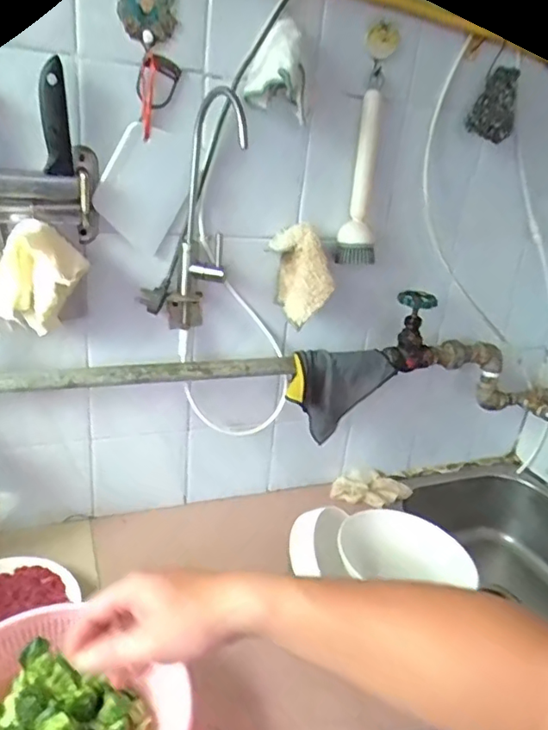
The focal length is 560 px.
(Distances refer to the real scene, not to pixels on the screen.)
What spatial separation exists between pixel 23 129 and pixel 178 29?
0.210 m

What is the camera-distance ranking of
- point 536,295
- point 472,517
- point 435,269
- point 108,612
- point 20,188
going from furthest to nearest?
point 472,517 → point 536,295 → point 435,269 → point 20,188 → point 108,612

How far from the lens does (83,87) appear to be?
0.639 meters

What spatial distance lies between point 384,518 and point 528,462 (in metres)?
0.502

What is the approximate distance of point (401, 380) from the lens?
91.9 cm

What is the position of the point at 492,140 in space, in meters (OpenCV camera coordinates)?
(0.300, -0.308, 0.771)

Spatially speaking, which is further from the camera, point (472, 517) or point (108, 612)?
point (472, 517)

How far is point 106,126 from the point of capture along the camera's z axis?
671 millimetres

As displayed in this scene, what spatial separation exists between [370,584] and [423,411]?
639 millimetres

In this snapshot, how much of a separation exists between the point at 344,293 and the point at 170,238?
303 millimetres

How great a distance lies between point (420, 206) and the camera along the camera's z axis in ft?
2.692

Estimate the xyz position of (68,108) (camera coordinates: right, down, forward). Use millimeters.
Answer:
(-229, -286, 626)

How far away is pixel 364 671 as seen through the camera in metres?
0.387

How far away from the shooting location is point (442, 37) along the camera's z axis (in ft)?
2.344

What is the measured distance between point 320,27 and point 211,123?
7.23 inches

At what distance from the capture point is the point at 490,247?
3.204 ft

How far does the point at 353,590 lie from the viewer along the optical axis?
0.405 metres

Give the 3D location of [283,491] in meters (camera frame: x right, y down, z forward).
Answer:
(0.017, 0.221, 0.978)

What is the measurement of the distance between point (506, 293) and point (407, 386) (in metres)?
0.311

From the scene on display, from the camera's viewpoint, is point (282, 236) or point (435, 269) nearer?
point (282, 236)

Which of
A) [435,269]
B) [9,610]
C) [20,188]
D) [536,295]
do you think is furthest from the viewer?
[536,295]

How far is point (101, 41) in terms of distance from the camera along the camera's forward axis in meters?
0.627

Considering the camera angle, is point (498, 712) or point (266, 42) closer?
point (498, 712)
